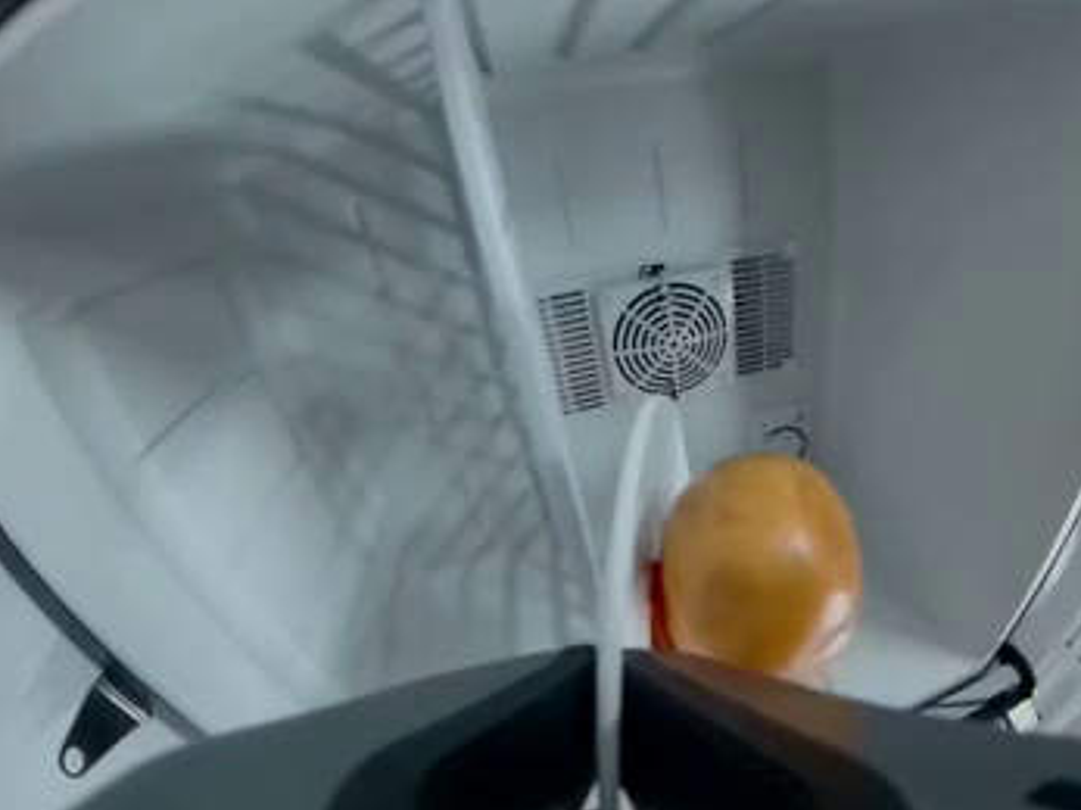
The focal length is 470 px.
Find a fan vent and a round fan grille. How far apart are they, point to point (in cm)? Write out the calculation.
Fan vent: pixel (562, 313), depth ≈ 29.5 cm
Round fan grille: pixel (671, 334), depth ≈ 31.1 cm
Offset in the image plane ≈ 7.3 cm
Depth offset = 31.1 - 29.5 = 1.6 cm
Straight-line distance = √(offset in the image plane² + depth offset²) = √(7.3² + 1.6²) = 7.5 cm
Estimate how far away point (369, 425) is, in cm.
30.5
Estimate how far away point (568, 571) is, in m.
0.370
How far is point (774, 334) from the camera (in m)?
0.331
